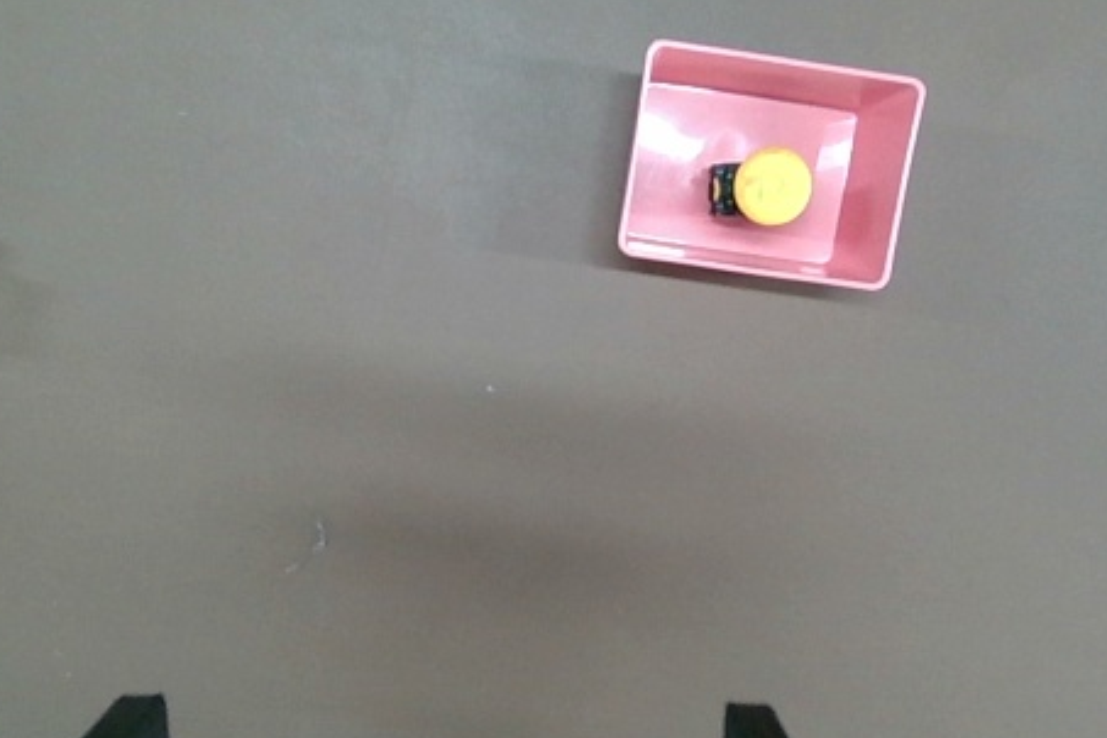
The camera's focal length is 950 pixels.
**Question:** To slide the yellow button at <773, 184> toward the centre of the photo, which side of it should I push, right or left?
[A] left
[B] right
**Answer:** B

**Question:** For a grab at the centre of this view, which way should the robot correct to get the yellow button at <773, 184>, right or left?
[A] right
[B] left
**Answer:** A

